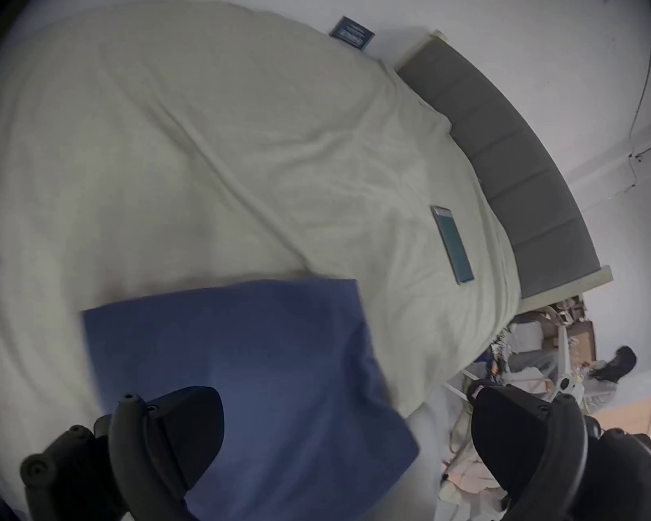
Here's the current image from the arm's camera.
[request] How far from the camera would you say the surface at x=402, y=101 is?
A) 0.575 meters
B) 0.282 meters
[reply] A)
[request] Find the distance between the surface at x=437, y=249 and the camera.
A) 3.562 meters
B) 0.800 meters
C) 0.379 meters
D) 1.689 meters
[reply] C)
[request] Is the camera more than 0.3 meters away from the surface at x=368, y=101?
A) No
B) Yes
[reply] B)
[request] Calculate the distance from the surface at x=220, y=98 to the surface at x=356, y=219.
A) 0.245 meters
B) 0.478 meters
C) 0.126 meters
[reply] A)
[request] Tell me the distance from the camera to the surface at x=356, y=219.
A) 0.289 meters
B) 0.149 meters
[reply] A)
